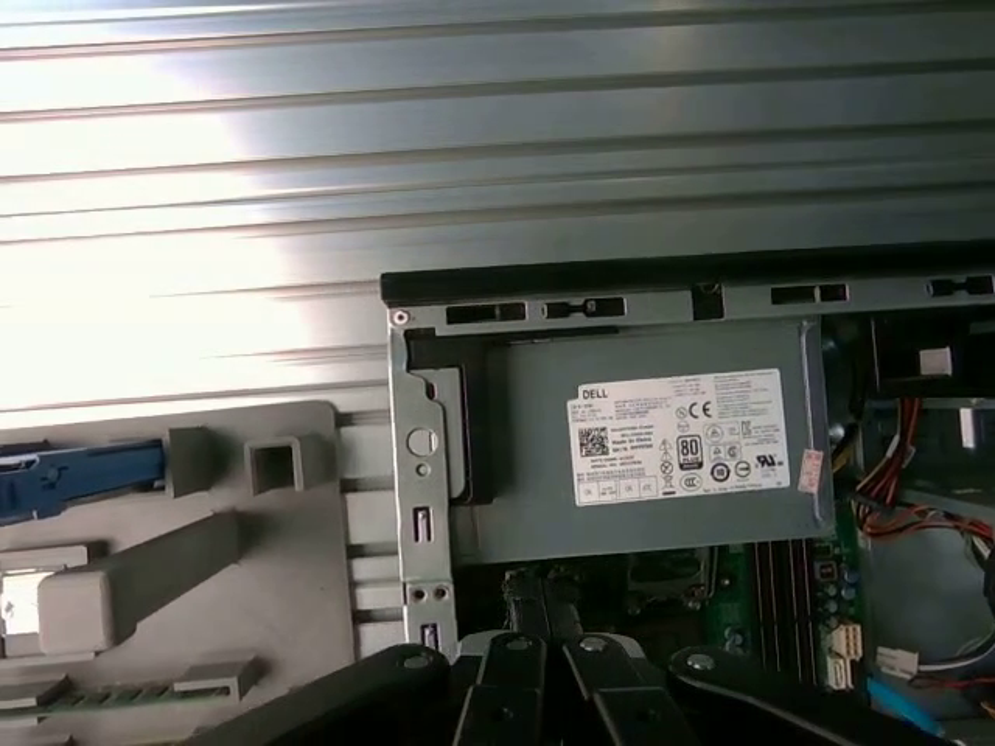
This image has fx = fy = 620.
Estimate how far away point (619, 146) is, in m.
0.38
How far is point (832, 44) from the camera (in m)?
0.39
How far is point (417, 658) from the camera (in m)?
0.11
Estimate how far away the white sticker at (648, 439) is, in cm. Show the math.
Real size ≈ 7.7 cm
Edges: (572, 446), (784, 427)
Size in the image = √((784 − 572)² + (446 − 427)²) = 213 px
Distance = focal length × real size ÷ size in the image = 620 × 7.7 ÷ 213 = 22.4 cm
